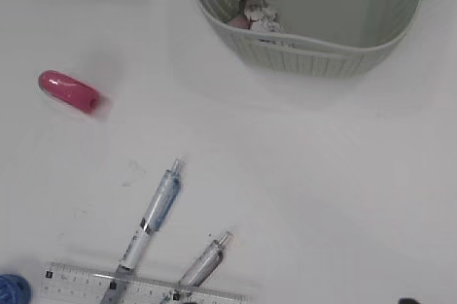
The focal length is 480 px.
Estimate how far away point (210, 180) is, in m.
0.393
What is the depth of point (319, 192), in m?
0.392
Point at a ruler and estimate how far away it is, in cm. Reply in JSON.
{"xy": [71, 284], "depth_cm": 37.6}
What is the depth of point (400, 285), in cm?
38.8
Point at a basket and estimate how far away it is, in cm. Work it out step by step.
Location: (315, 48)
Edge pixels: (223, 38), (401, 38)
Apparent size = 401 - 223 = 178 px
Physical size: about 12.1 cm
Depth = focal length * physical size / apparent size = 480 * 12.1 / 178 = 32.6 cm
